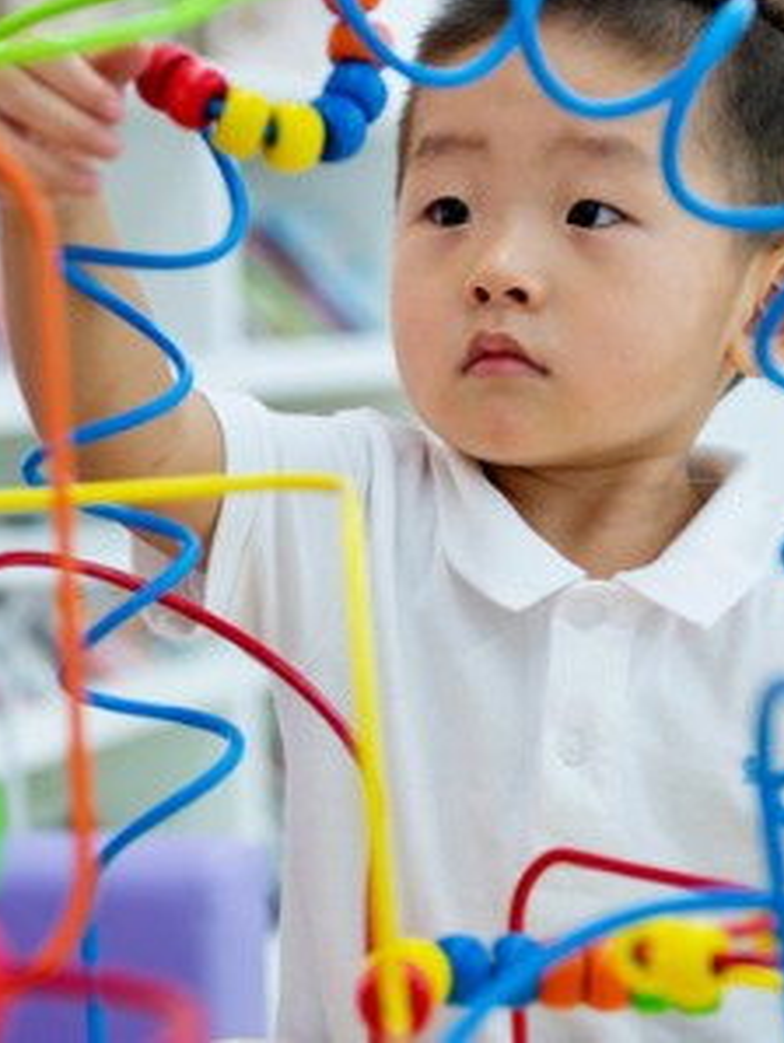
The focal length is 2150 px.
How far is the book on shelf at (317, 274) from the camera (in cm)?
254.5
